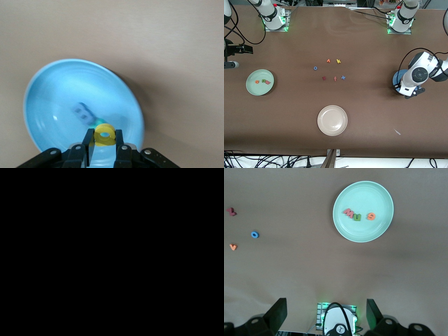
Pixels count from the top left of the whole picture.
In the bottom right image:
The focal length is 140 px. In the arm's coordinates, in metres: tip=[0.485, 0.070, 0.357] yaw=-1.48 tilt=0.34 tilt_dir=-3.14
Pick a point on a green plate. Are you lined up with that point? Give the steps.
Green plate: pixel (364, 192)
Going straight down, the gripper lands at: (335, 227)
Error right in the picture ≈ 0.094 m
Error up in the picture ≈ 0.109 m
Picture right, in the arm's axes = (cos(yaw), sin(yaw)) = (cos(-1.48), sin(-1.48)) = (0.091, -0.996)
Picture up, in the arm's axes = (-sin(yaw), cos(yaw)) = (0.996, 0.091)
Move = error right · picture right + error up · picture up = 0.094 · (0.091, -0.996) + 0.109 · (0.996, 0.091) = (0.117, -0.084) m
New position = tip + move = (0.485, 0.070) + (0.117, -0.084) = (0.602, -0.014) m
Length of the move = √(0.117² + (-0.084)²) = 0.144 m
Lined up (within 0.02 m)? 0.144 ≥ 0.02, so no
